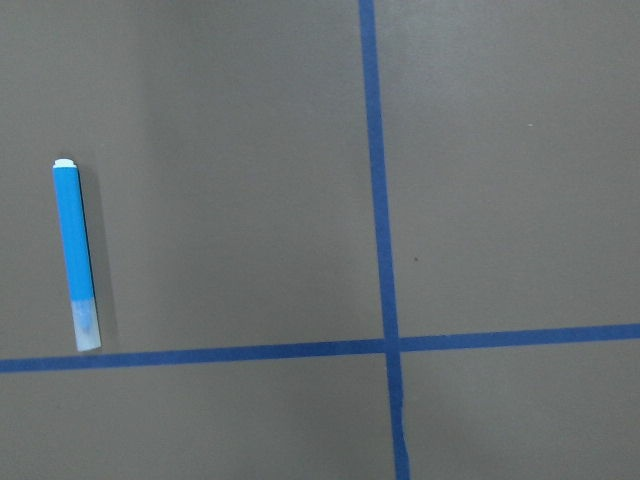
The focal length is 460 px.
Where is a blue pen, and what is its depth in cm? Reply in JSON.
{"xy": [65, 170], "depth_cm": 32.1}
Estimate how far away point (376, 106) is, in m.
0.314
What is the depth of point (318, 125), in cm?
31.8
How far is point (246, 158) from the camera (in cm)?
32.3
